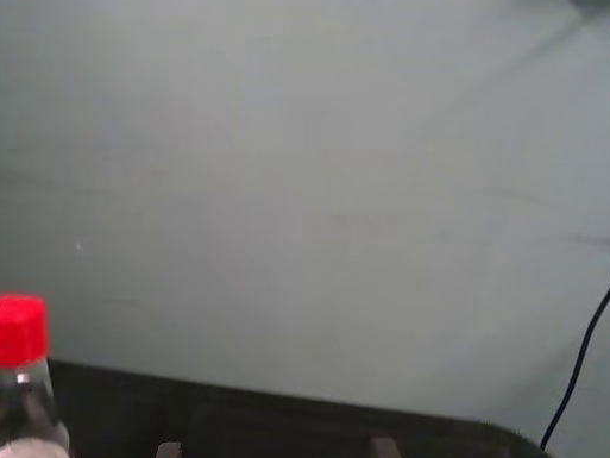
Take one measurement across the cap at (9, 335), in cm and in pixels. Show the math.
Physical size ≈ 3.3 cm
Opposite edges: (7, 294), (11, 367)
Apparent size = √((11 - 7)² + (367 - 294)²) = 73 px
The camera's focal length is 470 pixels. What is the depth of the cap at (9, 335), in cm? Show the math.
Distance from the camera = focal length × physical size / apparent size = 470 × 3.3 / 73 = 21.2 cm
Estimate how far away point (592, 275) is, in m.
0.725
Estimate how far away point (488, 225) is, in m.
0.720
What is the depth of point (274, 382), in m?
0.848
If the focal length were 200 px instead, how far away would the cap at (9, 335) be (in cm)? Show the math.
Distance from the camera = focal length × physical size / apparent size = 200 × 3.3 / 73 = 9.0 cm
